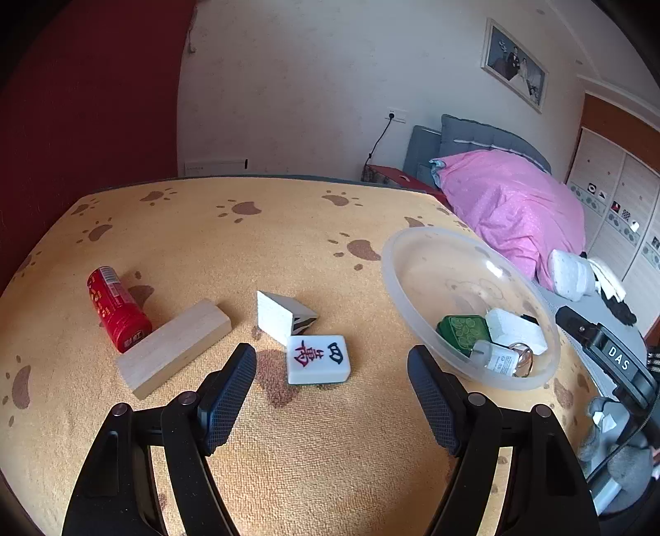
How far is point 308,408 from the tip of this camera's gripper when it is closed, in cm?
4.9

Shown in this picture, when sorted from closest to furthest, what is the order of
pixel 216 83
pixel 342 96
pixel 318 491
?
pixel 318 491, pixel 216 83, pixel 342 96

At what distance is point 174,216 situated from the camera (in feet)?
0.918

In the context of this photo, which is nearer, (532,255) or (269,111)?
(532,255)

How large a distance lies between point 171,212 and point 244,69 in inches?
53.27

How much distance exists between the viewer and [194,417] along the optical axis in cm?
6.4

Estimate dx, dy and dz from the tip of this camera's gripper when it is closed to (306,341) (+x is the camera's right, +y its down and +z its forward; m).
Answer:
(-0.015, 0.005, 0.030)

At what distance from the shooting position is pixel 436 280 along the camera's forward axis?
0.896 ft

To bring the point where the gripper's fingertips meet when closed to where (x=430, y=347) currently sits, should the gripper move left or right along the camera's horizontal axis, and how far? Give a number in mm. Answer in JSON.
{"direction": "right", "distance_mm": 68}

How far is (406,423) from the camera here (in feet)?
0.473

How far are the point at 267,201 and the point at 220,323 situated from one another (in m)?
0.230

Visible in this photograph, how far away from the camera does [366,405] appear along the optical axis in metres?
0.152

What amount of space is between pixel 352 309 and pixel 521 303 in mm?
241

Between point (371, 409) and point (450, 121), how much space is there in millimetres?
1784

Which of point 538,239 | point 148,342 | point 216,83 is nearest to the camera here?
point 148,342

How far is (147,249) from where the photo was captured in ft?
0.735

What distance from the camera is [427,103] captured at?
1390 millimetres

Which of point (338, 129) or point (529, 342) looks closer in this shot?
point (529, 342)

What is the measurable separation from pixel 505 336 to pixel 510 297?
0.468 ft

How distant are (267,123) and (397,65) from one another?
3.095 ft

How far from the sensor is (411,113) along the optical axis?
142.5cm

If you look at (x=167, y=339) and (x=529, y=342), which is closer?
(x=167, y=339)

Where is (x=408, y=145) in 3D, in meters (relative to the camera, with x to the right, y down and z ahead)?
(0.561, -0.963, 1.577)

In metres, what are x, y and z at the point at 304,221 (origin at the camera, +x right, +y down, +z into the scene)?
(-0.033, -0.074, 0.317)

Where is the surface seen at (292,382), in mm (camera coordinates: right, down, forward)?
(-23, 62, 144)

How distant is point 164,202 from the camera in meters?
0.304

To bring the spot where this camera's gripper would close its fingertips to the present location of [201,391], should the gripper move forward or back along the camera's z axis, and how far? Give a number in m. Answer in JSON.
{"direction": "back", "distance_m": 0.057}
